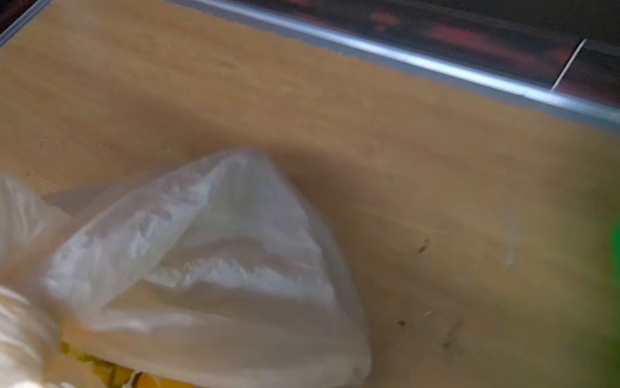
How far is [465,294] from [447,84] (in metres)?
0.223

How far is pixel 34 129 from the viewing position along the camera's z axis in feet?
1.519

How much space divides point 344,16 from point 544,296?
356 mm

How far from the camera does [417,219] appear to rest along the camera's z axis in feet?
1.380

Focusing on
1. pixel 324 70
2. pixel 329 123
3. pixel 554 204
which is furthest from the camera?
pixel 324 70

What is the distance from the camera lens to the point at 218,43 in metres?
0.554

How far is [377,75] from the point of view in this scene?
525 mm

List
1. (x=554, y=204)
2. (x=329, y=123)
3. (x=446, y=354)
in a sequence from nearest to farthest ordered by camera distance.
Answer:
(x=446, y=354) < (x=554, y=204) < (x=329, y=123)

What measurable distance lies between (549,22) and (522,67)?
49 millimetres

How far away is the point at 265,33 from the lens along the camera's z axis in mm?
567

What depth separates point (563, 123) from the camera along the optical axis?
1.615 ft

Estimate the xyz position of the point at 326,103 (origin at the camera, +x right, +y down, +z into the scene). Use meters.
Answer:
(0.011, -0.087, 0.499)

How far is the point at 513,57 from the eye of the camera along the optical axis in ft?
1.724

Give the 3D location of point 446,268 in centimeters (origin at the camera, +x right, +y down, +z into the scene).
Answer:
(10.5, 5.9, 39.5)

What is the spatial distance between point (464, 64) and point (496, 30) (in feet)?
0.129

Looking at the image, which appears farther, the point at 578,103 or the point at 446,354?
the point at 578,103

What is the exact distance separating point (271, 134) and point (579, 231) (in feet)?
0.894

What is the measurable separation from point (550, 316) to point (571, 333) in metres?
0.016

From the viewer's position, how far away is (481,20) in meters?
0.512

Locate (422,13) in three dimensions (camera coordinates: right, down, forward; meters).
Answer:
(0.110, -0.174, 0.533)

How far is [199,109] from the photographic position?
48.8 centimetres
